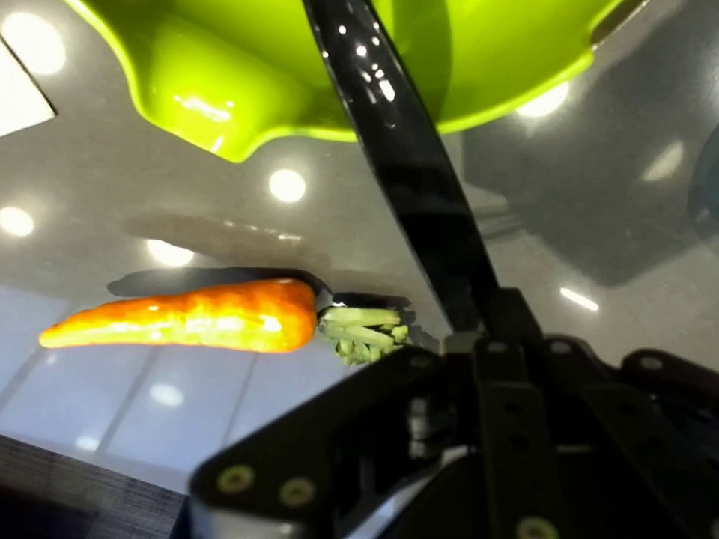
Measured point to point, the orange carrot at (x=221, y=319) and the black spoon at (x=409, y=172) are 0.175 m apart.
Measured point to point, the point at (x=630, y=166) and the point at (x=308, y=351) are 0.221 m apart.
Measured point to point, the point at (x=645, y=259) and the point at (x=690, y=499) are 0.237 m apart.
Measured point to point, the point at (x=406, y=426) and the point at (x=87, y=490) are 2.871 m apart.
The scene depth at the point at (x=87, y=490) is 2.541 m.
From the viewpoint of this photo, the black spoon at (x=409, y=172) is 0.144 m away.
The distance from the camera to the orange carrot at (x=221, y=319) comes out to 0.289 m.
